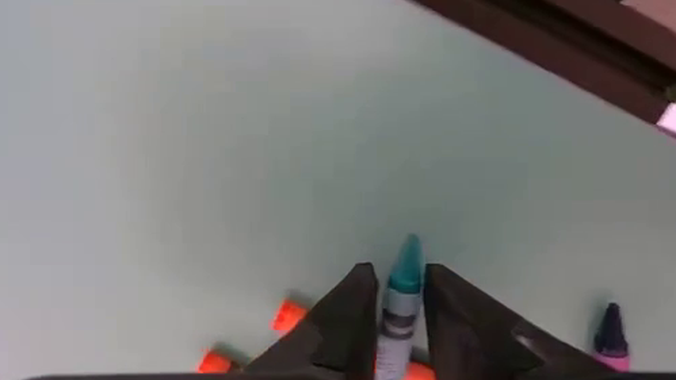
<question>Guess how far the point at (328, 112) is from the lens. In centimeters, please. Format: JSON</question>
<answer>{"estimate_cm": 10.6}</answer>
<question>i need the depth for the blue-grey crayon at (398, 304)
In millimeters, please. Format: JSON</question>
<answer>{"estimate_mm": 99}</answer>
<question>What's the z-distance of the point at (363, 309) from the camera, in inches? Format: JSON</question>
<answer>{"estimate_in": 3.1}</answer>
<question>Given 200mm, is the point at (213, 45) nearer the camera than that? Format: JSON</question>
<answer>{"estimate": true}</answer>
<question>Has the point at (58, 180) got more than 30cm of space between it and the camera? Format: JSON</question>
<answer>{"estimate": false}</answer>
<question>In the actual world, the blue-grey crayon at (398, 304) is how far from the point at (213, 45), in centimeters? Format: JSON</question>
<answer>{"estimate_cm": 7.5}</answer>
